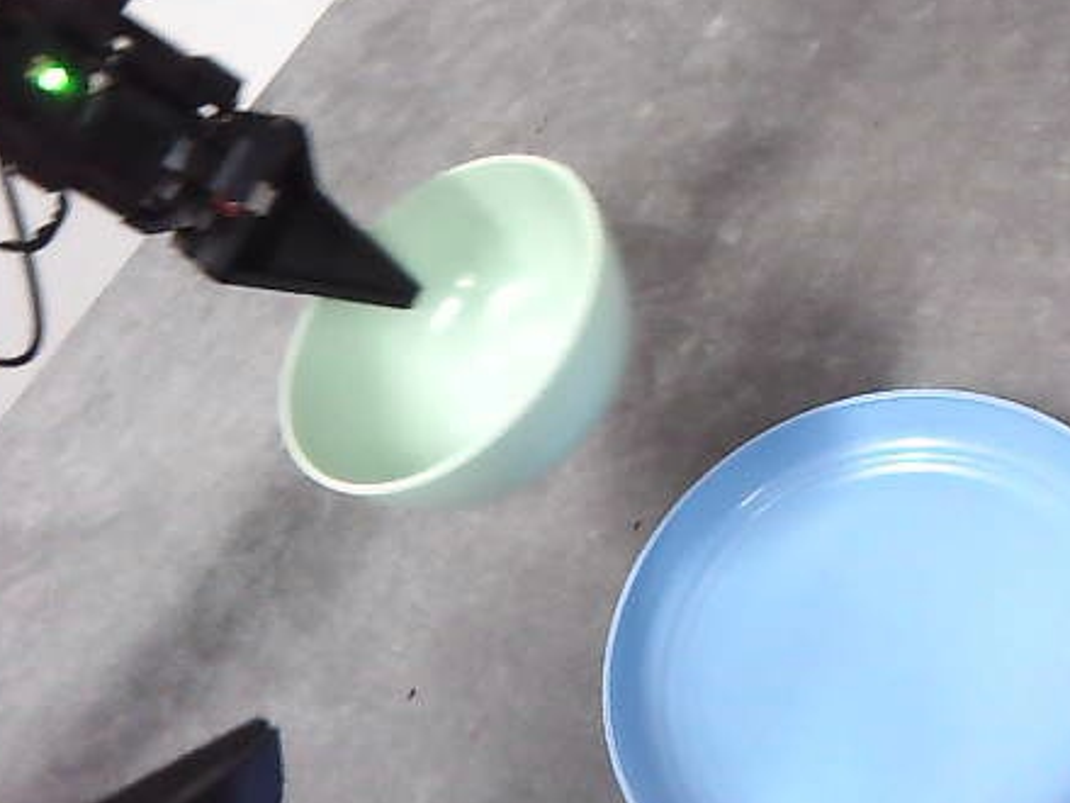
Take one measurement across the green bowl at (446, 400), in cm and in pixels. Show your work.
Physical size ~ 13.1 cm
Edges: (348, 492), (590, 193)
Apparent size = sqrt((590 - 348)**2 + (492 - 193)**2) = 385 px
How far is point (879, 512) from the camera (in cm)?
41.2
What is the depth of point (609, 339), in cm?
36.0
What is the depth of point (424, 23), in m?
0.82
